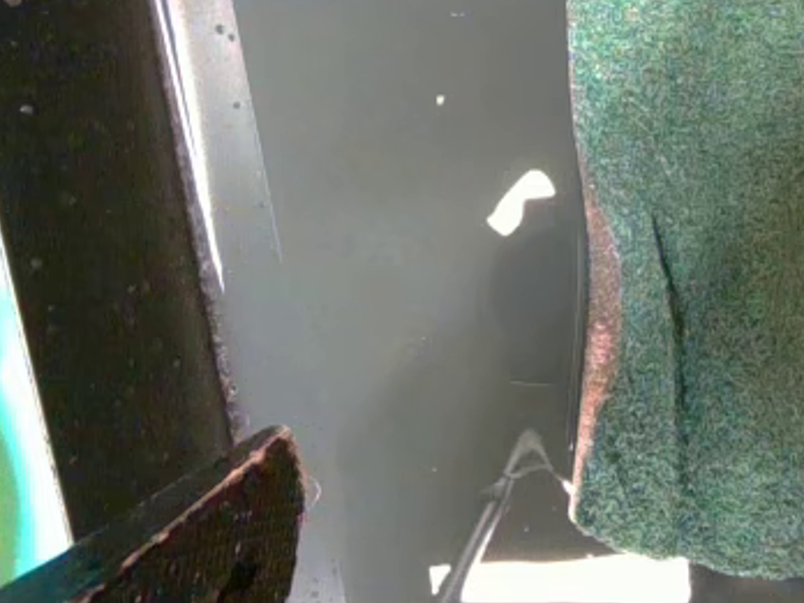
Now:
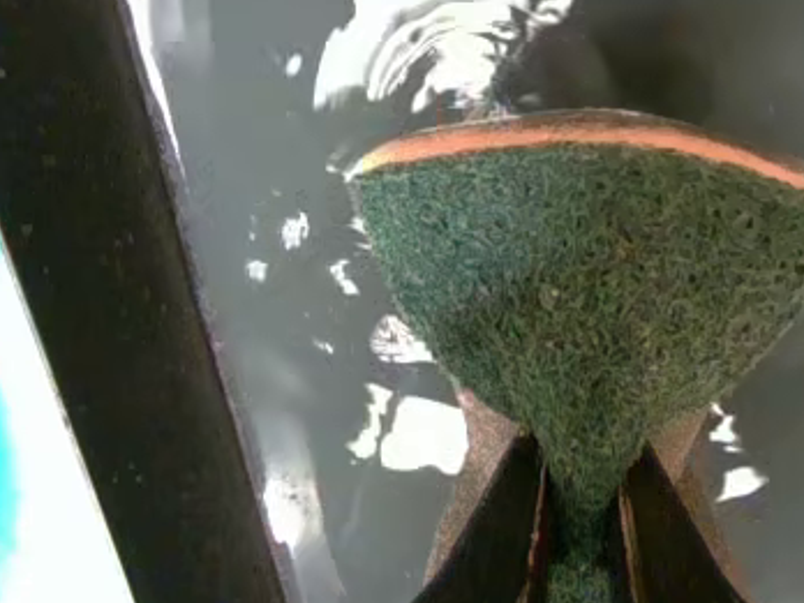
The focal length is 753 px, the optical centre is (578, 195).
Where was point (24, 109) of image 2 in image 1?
[48, 146]
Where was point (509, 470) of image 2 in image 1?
on the gripper
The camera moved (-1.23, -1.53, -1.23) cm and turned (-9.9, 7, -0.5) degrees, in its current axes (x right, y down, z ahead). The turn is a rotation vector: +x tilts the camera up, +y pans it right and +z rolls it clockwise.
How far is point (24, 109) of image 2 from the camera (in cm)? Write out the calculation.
In image 1: (48, 146)
Lens distortion: small
Corrected for the turn = (48, 146) rotated by (9.9, -7, 0.5) degrees = (-121, -6)
Disparity in x = -121 − 24 = -145 px
Pixels from centre = -121 − 578 = -699 px
Depth = (focal length × move right − pixels from centre × move ahead) / disparity = (753 × (-1.23) − (-699) × (-1.23)) / (-145) = (-926.19 − 859.77) / (-145) = -1785.96 / (-145) = 12.3 cm
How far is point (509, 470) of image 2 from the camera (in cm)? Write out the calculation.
In image 1: it moves with the camera, so can't triangulate
Estimated depth ≈ 8.0 cm
